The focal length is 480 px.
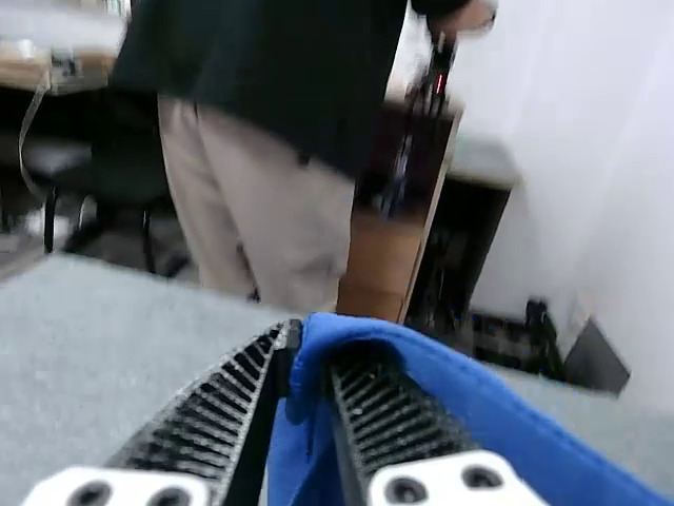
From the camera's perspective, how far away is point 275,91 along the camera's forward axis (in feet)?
2.204

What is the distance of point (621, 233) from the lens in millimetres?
1148

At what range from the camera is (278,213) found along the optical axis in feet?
2.543

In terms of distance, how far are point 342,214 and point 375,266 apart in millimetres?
262

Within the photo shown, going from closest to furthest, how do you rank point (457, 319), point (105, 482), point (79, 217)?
point (105, 482), point (457, 319), point (79, 217)

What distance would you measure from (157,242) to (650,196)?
184.3 cm

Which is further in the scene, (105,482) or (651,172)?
(651,172)

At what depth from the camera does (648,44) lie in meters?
1.110

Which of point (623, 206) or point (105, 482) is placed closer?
point (105, 482)

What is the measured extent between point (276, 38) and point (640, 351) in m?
0.960

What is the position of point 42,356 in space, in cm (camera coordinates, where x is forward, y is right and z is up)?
(57.1, -33.4, -13.0)

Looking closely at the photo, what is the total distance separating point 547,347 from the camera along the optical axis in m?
1.363

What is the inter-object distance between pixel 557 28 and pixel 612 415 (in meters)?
1.004

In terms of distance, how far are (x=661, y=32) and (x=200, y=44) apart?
105.2 centimetres

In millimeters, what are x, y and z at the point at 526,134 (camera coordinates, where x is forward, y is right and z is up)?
(1287, 539, 302)

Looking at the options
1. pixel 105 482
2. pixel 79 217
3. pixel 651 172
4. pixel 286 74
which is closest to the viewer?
pixel 105 482

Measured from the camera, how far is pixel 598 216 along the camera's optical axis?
4.162 feet

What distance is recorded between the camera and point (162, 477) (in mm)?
73

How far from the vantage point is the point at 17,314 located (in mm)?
639

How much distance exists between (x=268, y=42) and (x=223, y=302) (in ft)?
1.195

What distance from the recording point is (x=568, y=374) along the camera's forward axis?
1.299m

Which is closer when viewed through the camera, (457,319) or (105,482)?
(105,482)

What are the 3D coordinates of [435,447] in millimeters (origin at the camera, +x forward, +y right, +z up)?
(82, 19, -34)
